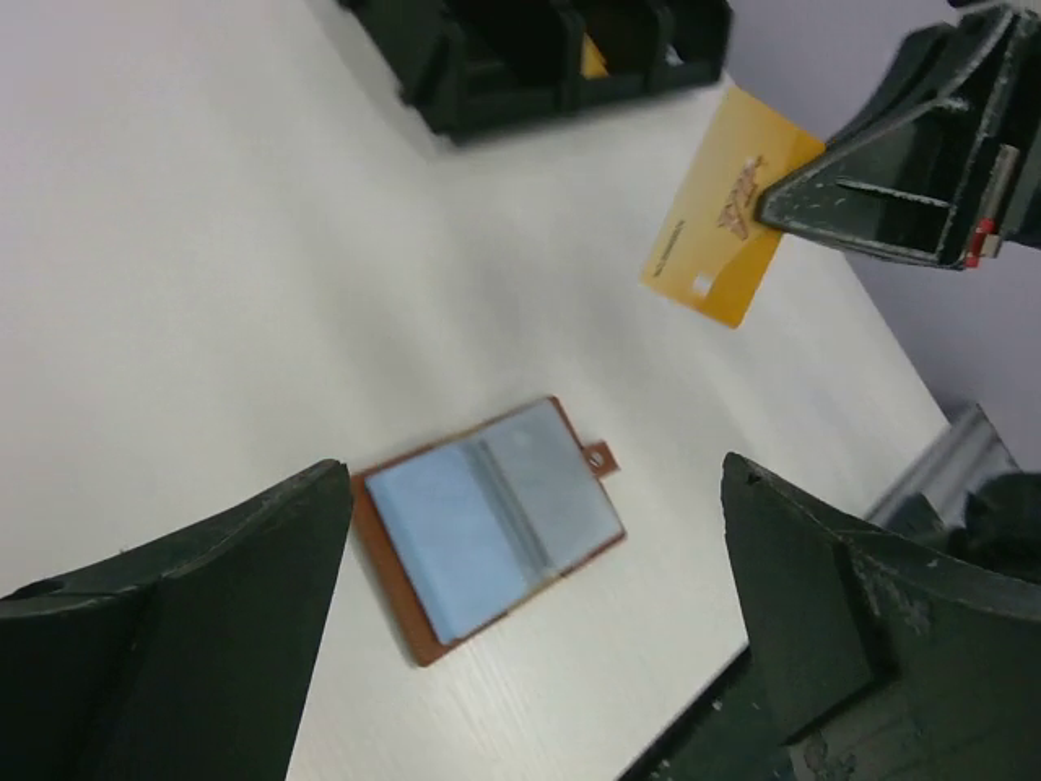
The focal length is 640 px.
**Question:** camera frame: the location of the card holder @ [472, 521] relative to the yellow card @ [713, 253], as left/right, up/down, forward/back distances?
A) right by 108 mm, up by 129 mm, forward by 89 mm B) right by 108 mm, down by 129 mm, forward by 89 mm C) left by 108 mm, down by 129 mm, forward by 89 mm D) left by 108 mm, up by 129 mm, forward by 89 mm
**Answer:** C

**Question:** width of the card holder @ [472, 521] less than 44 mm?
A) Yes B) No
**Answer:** B

